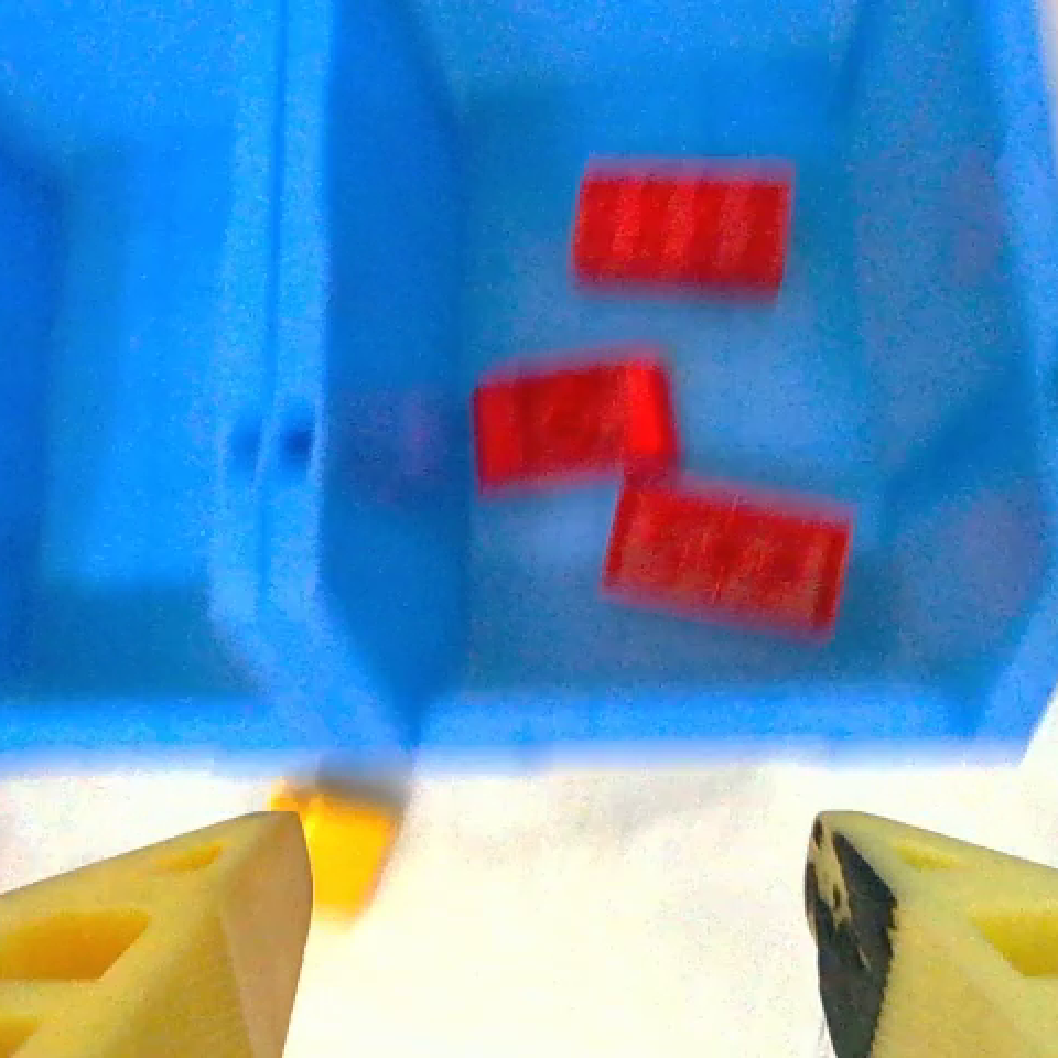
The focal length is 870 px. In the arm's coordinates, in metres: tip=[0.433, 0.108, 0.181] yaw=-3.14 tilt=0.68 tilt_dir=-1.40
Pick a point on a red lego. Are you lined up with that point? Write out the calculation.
Red lego: at (657, 225)
Where the gripper would land, going straight down: (632, 765)
Error right in the image ≈ 0.014 m
Error up in the image ≈ 0.159 m
Image right, in the arm's axes = (cos(yaw), sin(yaw)) = (cos(-3.14), sin(-3.14)) = (-1.000, -0.002)
Image up, in the arm's axes = (-sin(yaw), cos(yaw)) = (0.002, -1.000)
Move = error right · image right + error up · image up = 0.014 · (-1.000, -0.002) + 0.159 · (0.002, -1.000) = (-0.014, -0.159) m
Target = tip + move = (0.433, 0.108) + (-0.014, -0.159) = (0.419, -0.051) m
Length of the move = √((-0.014)² + (-0.159)²) = 0.160 m
Lined up (within 0.02 m)? 0.160 ≥ 0.02, so no
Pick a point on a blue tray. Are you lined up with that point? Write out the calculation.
Blue tray: at (192, 263)
Where the gripper would land, going straight down: (632, 765)
Error right in the image ≈ -0.150 m
Error up in the image ≈ 0.172 m
Image right, in the arm's axes = (cos(yaw), sin(yaw)) = (cos(-3.14), sin(-3.14)) = (-1.000, -0.002)
Image up, in the arm's axes = (-sin(yaw), cos(yaw)) = (0.002, -1.000)
Move = error right · image right + error up · image up = -0.150 · (-1.000, -0.002) + 0.172 · (0.002, -1.000) = (0.150, -0.172) m
Target = tip + move = (0.433, 0.108) + (0.150, -0.172) = (0.583, -0.064) m
Length of the move = √(0.150² + (-0.172)²) = 0.228 m
Lined up (within 0.02 m)? 0.228 ≥ 0.02, so no
